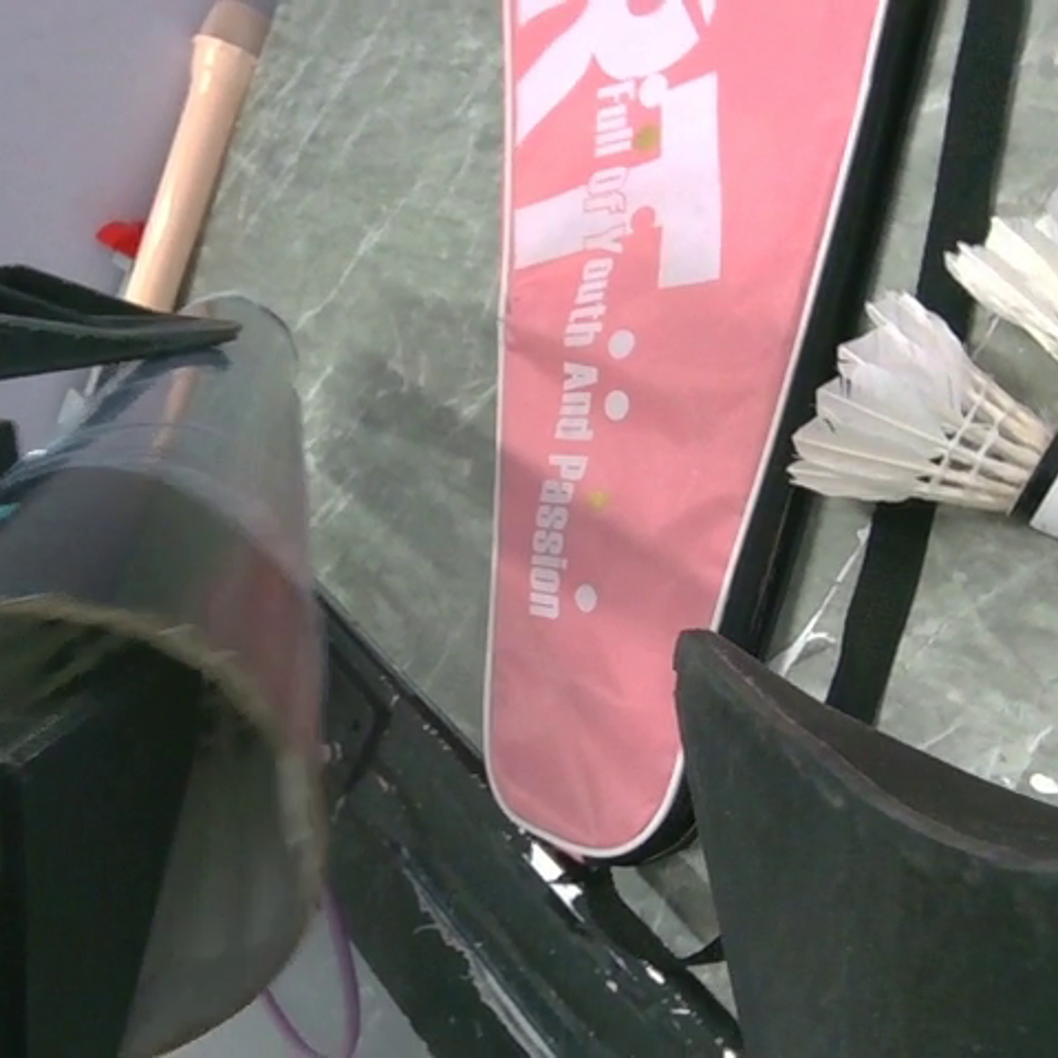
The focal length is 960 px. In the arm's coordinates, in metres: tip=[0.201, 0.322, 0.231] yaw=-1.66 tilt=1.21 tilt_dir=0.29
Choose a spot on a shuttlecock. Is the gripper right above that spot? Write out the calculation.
Shuttlecock: pixel (915, 435)
Where the gripper would land: (432, 644)
Gap right in the image: about 0.014 m
Gap up in the image: about 0.066 m
Image right, in the arm's axes = (cos(yaw), sin(yaw)) = (cos(-1.66), sin(-1.66)) = (-0.089, -0.996)
Image up, in the arm's axes = (-sin(yaw), cos(yaw)) = (0.996, -0.089)
Move = gap right * image right + gap up * image up = 0.014 * (-0.089, -0.996) + 0.066 * (0.996, -0.089) = (0.064, -0.020) m
Goal = tip + move = (0.201, 0.322) + (0.064, -0.020) = (0.265, 0.302) m
Distance to move = sqrt(0.064^2 + (-0.020)^2) = 0.067 m
Lined up (within 0.02 m)? 0.067 >= 0.02, so no
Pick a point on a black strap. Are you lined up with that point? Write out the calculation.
Black strap: pixel (992, 56)
Where the gripper would land: (432, 644)
Gap right in the image: about 0.036 m
Gap up in the image: about 0.197 m
Image right, in the arm's axes = (cos(yaw), sin(yaw)) = (cos(-1.66), sin(-1.66)) = (-0.089, -0.996)
Image up, in the arm's axes = (-sin(yaw), cos(yaw)) = (0.996, -0.089)
Move = gap right * image right + gap up * image up = 0.036 * (-0.089, -0.996) + 0.197 * (0.996, -0.089) = (0.193, -0.053) m
Goal = tip + move = (0.201, 0.322) + (0.193, -0.053) = (0.394, 0.269) m
Distance to move = sqrt(0.193^2 + (-0.053)^2) = 0.200 m
Lined up (within 0.02 m)? 0.200 >= 0.02, so no
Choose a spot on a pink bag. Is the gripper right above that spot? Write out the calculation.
Pink bag: pixel (688, 104)
Where the gripper would land: (432, 644)
Gap right in the image: about -0.068 m, after correcting for the viewing angle (in raw pixels, the point is right of the landing spot)
Gap up in the image: about 0.220 m
Image right, in the arm's axes = (cos(yaw), sin(yaw)) = (cos(-1.66), sin(-1.66)) = (-0.089, -0.996)
Image up, in the arm's axes = (-sin(yaw), cos(yaw)) = (0.996, -0.089)
Move = gap right * image right + gap up * image up = -0.068 * (-0.089, -0.996) + 0.220 * (0.996, -0.089) = (0.225, 0.048) m
Goal = tip + move = (0.201, 0.322) + (0.225, 0.048) = (0.426, 0.370) m
Distance to move = sqrt(0.225^2 + 0.048^2) = 0.230 m
Lined up (within 0.02 m)? 0.230 >= 0.02, so no
